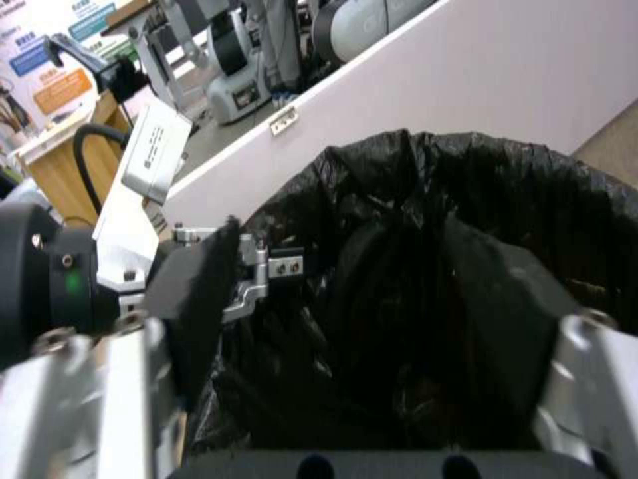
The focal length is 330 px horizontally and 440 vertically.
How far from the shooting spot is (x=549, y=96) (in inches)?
27.36

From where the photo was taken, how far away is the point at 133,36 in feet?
6.863

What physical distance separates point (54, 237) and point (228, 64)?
76.13 inches

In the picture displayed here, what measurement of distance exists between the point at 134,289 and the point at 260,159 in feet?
1.119

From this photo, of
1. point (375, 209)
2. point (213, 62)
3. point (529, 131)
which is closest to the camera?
point (375, 209)

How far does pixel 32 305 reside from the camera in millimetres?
170

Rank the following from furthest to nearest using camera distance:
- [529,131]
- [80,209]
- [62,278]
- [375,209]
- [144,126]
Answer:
[80,209] → [529,131] → [375,209] → [144,126] → [62,278]

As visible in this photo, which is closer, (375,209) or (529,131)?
(375,209)

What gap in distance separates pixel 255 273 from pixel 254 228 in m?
0.026

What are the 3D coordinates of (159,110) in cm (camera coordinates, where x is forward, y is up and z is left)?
(21.2, 6.4, 10.6)

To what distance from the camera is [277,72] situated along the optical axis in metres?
1.744

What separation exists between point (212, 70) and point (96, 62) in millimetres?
966

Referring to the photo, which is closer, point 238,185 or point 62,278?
point 62,278

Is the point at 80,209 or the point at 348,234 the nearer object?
the point at 348,234

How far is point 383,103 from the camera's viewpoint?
0.559 meters

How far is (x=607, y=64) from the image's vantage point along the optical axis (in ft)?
2.387

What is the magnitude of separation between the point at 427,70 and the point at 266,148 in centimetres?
30.3

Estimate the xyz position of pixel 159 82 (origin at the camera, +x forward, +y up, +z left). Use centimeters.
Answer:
(222.2, 81.8, 110.7)

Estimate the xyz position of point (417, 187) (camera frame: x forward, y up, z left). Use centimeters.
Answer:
(24.5, 3.0, -7.4)

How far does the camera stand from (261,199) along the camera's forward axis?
20.82 inches

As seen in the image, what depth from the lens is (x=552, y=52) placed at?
25.97 inches

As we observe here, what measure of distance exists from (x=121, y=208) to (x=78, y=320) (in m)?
0.054

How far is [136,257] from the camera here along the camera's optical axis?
0.642 feet
